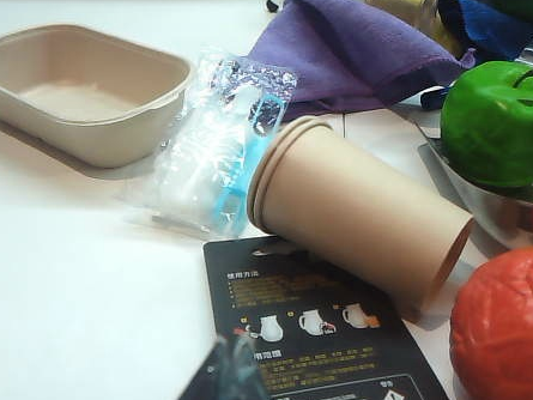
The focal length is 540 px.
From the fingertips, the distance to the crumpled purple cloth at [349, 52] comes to 0.37m.
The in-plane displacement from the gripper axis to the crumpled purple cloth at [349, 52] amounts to 0.06m right and 0.07m down.
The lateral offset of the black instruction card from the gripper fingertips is 0.02m right.
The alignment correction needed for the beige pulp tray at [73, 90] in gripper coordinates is 0.18m left and 0.11m down.
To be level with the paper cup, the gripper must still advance 0.15m.
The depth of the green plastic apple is 0.32m.
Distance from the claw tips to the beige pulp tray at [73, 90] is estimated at 0.43m.
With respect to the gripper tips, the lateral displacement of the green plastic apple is 0.14m right.
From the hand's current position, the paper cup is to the right.
